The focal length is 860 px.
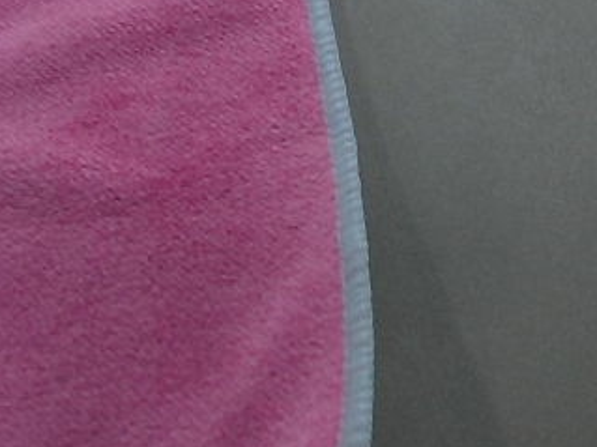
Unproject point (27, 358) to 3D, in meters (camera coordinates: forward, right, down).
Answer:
(0.203, -0.064, 0.032)

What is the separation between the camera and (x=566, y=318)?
0.649 ft

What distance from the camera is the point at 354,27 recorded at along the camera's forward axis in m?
0.229

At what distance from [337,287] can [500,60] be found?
0.237ft

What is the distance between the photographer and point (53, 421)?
198mm

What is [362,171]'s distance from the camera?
8.47 inches

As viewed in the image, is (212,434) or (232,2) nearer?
(212,434)

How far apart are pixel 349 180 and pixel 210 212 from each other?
0.035 metres

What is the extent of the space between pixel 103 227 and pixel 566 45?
0.125m

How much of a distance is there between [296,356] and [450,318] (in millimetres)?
36

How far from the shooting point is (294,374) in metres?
0.197

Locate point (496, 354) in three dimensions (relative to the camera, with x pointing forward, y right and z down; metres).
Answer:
(0.197, 0.044, 0.029)

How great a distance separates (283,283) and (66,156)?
0.217 feet

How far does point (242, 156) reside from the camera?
21.7 centimetres

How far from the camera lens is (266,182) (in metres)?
0.214

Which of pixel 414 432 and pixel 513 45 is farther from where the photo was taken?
pixel 513 45

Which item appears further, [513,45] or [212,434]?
[513,45]

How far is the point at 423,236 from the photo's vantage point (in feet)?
0.681

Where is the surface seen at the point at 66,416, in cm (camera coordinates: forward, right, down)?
(19.8, -5.3, 4.4)

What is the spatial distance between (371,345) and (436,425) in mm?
22

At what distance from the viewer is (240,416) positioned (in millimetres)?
195
